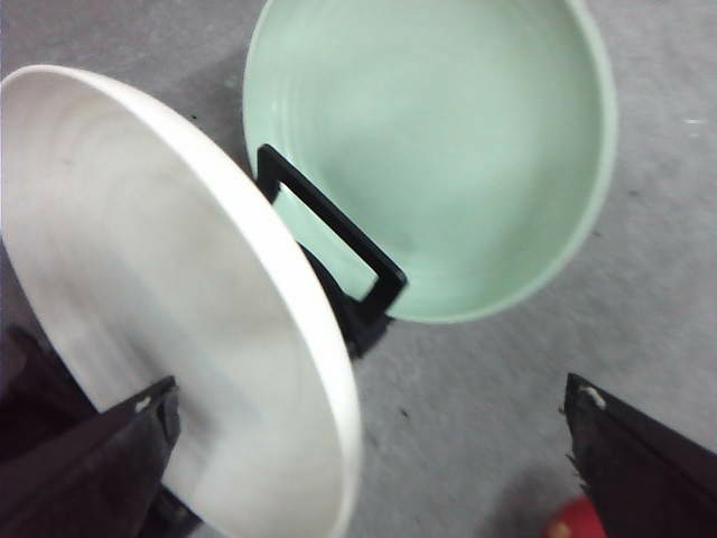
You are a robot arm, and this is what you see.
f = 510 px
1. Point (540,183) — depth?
10.0 in
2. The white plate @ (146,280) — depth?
9.0 in
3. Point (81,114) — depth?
7.1 in
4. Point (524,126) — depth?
9.8 in
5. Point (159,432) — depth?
4.2 in
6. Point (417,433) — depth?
12.1 in
